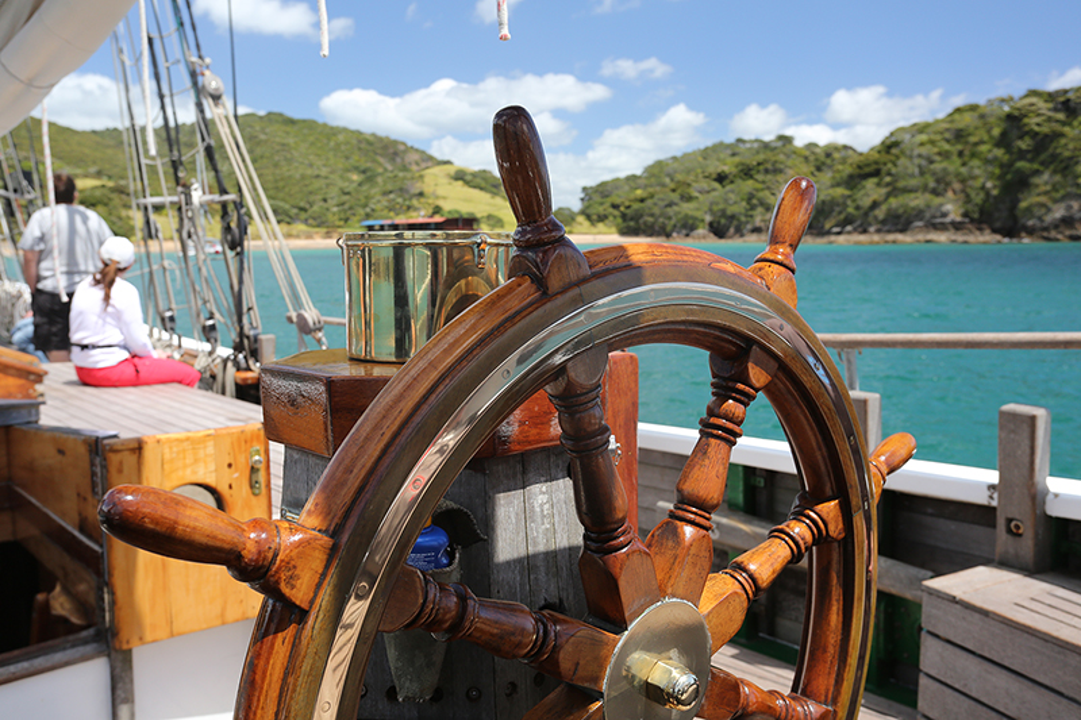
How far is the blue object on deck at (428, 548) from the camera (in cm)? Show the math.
Opposite edges: (428, 526), (428, 571)
Real size ≈ 4.5 cm
Size in the image = 571 - 526 = 45 px
Focal length ≈ 820 px
Depth = focal length × real size / size in the image = 820 × 4.5 / 45 = 82.0 cm
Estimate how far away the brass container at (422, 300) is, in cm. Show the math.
Opposite edges: (338, 245), (513, 245)
Real size ≈ 19.0 cm
Size in the image = 513 - 338 = 175 px
Depth = focal length × real size / size in the image = 820 × 19.0 / 175 = 89.0 cm
